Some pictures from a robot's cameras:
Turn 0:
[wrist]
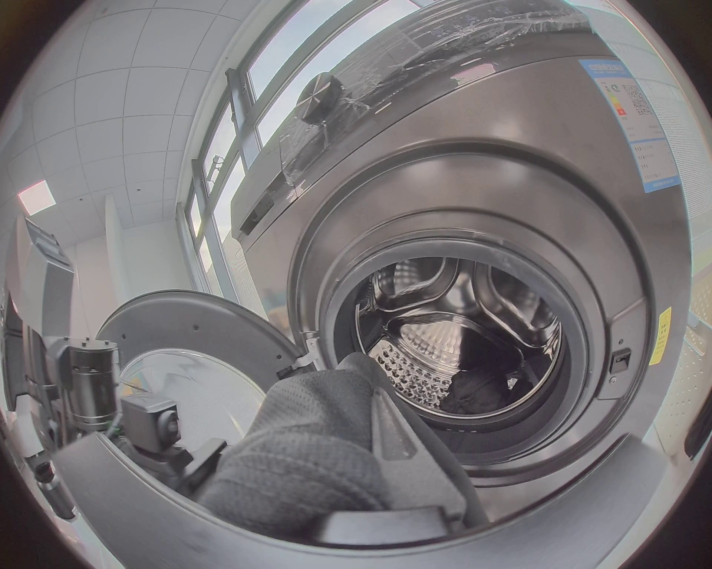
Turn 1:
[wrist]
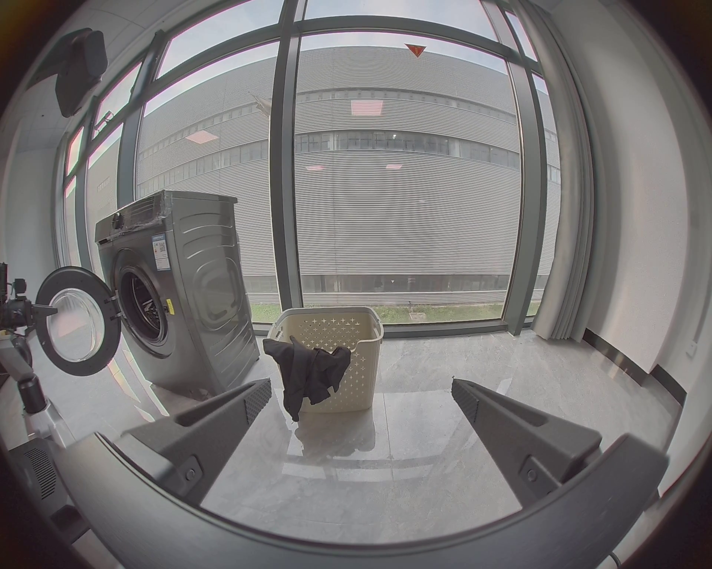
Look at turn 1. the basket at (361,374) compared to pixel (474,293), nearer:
the basket at (361,374)
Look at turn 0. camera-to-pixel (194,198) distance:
2.38 meters
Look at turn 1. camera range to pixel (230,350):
0.71 meters
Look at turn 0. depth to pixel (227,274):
2.22 meters
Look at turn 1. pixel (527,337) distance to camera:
1.05 meters
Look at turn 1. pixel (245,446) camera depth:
0.49 meters
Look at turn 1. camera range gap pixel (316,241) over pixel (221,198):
0.43 meters
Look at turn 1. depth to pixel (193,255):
0.52 meters
